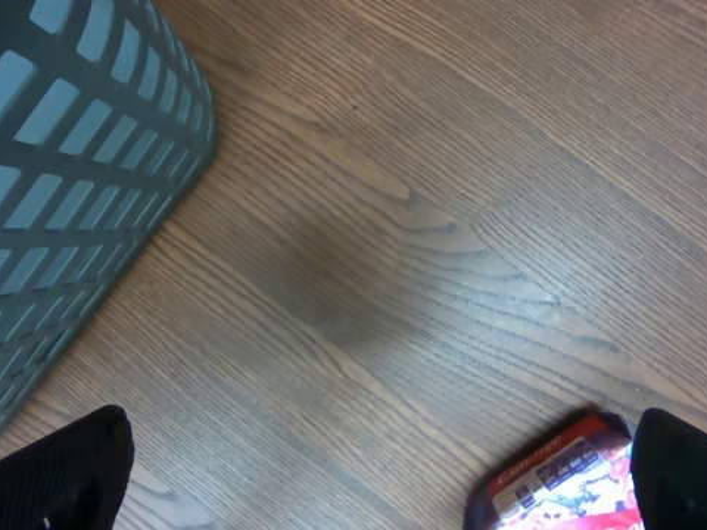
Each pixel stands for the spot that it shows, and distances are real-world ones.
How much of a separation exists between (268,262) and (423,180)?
0.128 metres

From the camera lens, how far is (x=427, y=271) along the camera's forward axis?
1.133 feet

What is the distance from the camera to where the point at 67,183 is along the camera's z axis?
0.204m

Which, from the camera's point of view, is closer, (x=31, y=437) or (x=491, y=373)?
(x=491, y=373)

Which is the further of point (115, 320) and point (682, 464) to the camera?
point (115, 320)

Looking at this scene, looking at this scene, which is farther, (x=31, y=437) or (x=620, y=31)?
(x=31, y=437)

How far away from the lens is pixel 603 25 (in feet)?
1.094

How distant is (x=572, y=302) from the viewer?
337mm

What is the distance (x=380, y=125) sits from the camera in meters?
0.347

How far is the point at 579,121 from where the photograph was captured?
0.336 meters

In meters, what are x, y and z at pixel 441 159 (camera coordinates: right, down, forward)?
(0.063, -0.076, 0.344)

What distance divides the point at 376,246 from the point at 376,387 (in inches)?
4.06

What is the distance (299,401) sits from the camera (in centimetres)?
35.4

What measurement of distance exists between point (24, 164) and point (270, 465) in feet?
0.874

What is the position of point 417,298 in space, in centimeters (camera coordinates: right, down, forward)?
(4.7, 2.4, 34.6)

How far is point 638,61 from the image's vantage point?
0.332 m

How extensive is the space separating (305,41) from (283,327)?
0.210m

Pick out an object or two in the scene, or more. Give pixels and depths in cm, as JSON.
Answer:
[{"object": "red packet", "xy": [566, 479], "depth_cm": 28.6}]
